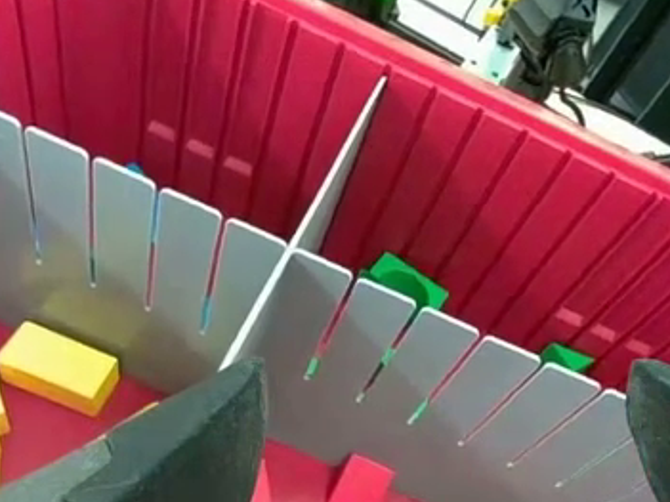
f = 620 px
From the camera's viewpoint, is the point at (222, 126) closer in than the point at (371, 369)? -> nope
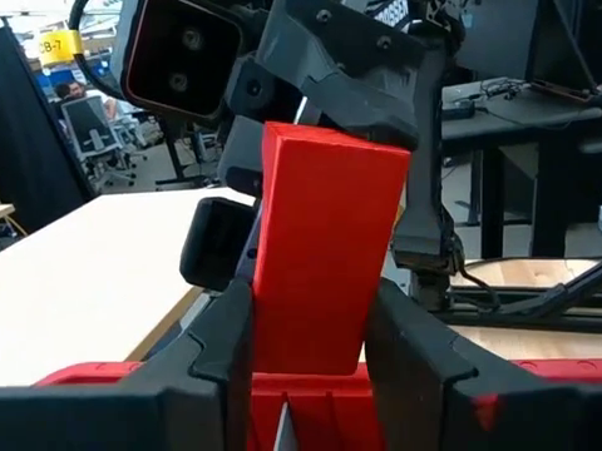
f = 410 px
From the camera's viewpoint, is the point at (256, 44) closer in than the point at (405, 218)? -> yep
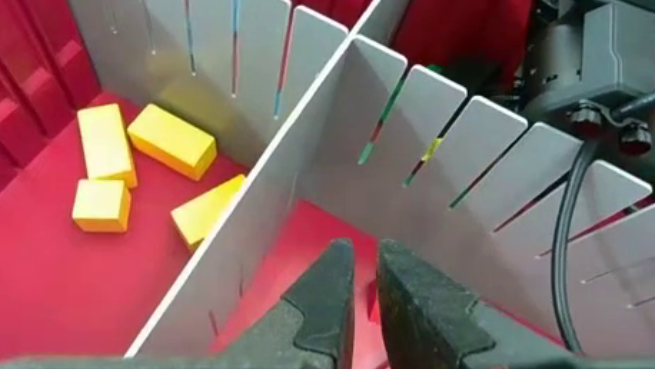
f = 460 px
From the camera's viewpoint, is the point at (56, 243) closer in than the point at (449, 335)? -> nope
